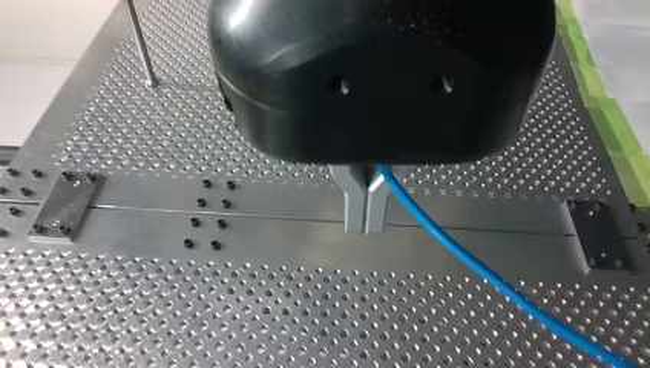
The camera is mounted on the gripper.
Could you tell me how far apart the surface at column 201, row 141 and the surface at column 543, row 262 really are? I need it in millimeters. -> Approx. 452 mm
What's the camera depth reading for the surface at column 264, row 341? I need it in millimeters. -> Approx. 456 mm
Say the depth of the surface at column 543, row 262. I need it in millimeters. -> Approx. 525 mm
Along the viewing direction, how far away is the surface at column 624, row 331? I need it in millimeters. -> Approx. 474 mm
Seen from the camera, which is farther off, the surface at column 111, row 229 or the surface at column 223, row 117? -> The surface at column 223, row 117
